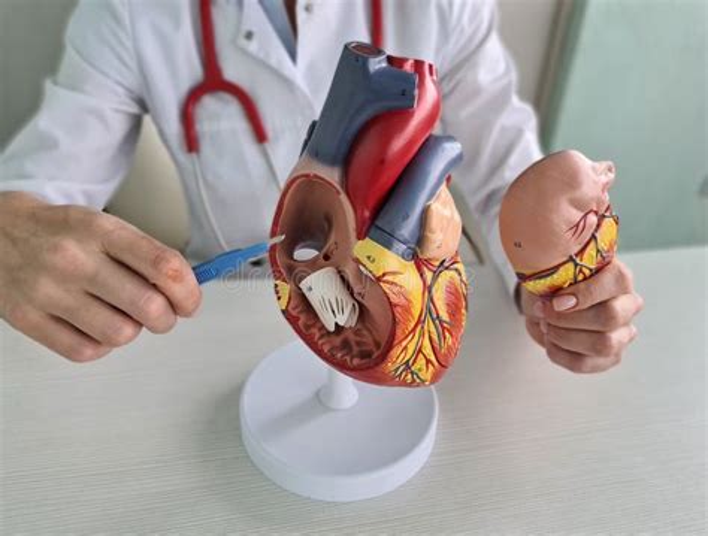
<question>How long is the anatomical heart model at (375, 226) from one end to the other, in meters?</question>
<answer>around 0.183 m</answer>
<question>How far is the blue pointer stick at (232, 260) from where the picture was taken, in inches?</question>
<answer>around 23.0 in</answer>
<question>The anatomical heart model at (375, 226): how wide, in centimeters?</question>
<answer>around 10.3 cm</answer>
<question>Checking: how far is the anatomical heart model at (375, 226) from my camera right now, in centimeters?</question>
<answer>around 54.0 cm</answer>
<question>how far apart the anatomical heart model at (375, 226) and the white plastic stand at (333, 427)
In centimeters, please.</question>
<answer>around 16.1 cm</answer>
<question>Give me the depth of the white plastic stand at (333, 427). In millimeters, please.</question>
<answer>around 640 mm</answer>
